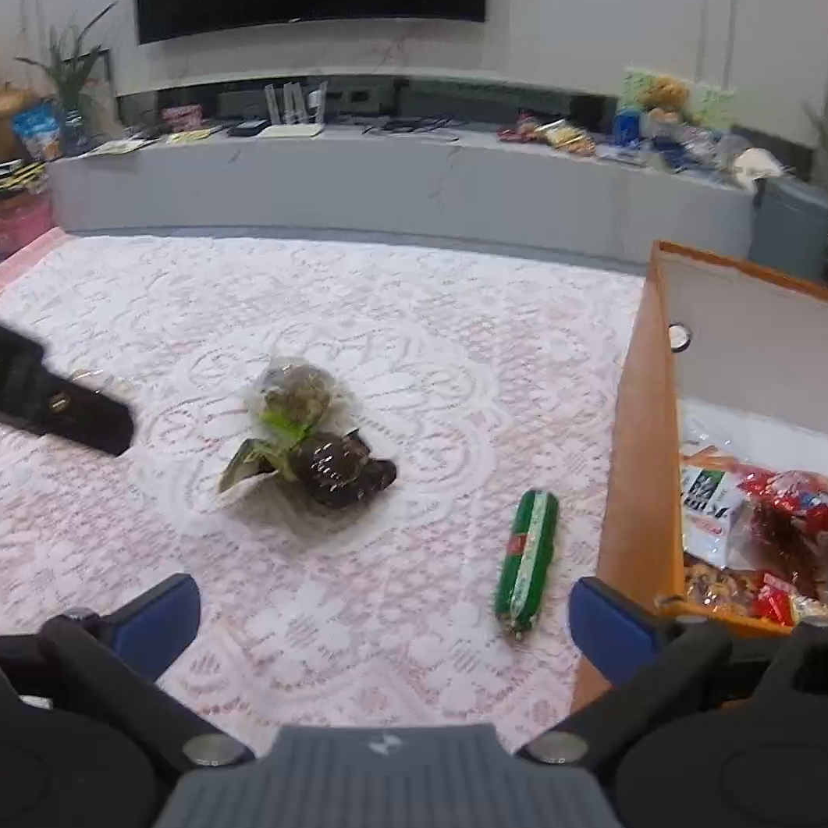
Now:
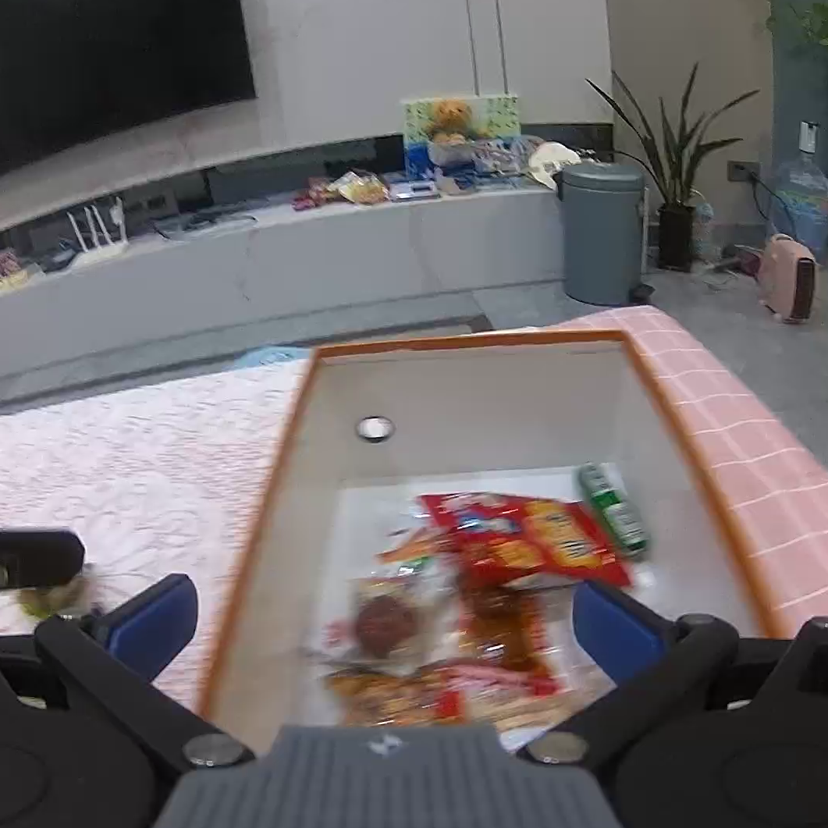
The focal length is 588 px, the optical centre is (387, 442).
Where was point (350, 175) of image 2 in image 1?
[560, 123]
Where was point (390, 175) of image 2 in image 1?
[596, 135]
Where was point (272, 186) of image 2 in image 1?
[473, 114]
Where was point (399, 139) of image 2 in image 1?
[613, 102]
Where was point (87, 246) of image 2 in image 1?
[277, 121]
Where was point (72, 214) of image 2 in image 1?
[269, 87]
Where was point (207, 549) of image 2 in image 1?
[482, 407]
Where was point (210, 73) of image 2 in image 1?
out of view
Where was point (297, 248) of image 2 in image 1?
[496, 176]
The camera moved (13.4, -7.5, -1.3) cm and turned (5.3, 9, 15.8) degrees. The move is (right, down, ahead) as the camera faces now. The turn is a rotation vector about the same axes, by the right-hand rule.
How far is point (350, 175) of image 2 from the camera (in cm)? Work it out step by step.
Same point in image 1: (560, 123)
Lens distortion: too large to triangulate
Depth by eye: about 179.6 cm
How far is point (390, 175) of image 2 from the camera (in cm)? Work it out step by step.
Same point in image 1: (596, 135)
Lens distortion: too large to triangulate
Depth by eye: about 186.8 cm
